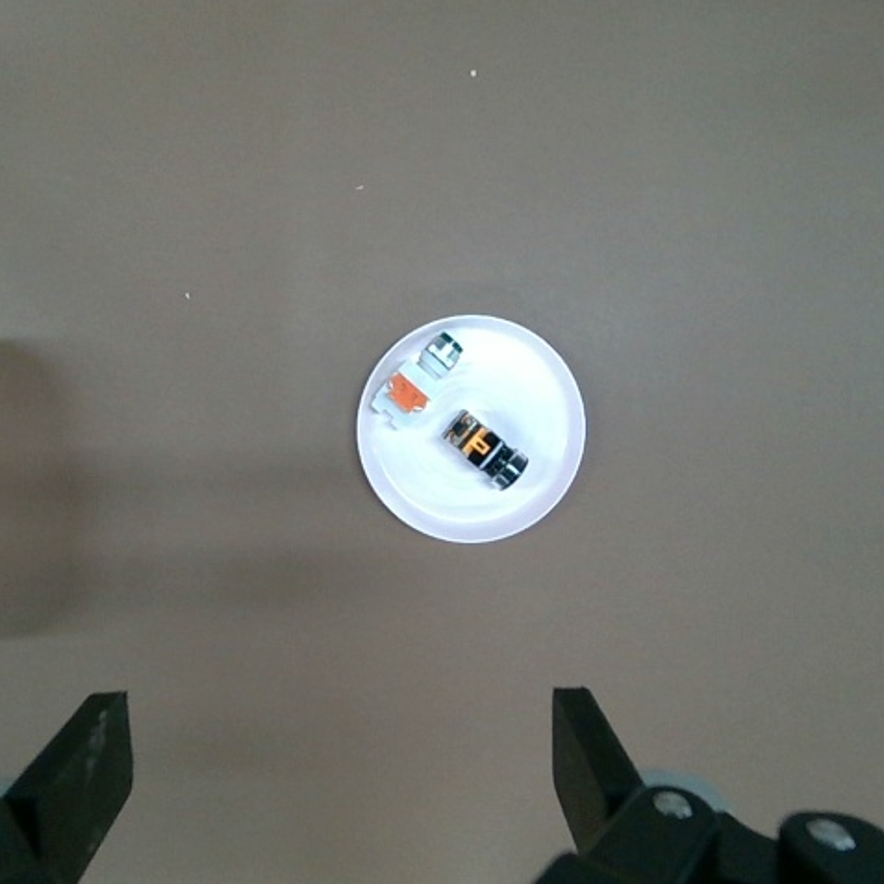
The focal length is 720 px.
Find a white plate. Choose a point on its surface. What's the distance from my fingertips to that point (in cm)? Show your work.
Where the fingertips would meet: pixel (340, 703), depth ≈ 16.4 cm
White plate: pixel (514, 382), depth ≈ 59.1 cm
Ahead = object depth - fingertip depth = 59.1 - 16.4 = 42.7 cm
Right of the fingertips ≈ 11.5 cm
Down from the fingertips ≈ -10.9 cm
Total distance = √(ahead² + right² + down²) = √(42.7² + 11.5² + (-10.9)²) = 45.5 cm
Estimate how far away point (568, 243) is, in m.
0.584
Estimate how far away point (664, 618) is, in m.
0.605
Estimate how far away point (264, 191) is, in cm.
58.5
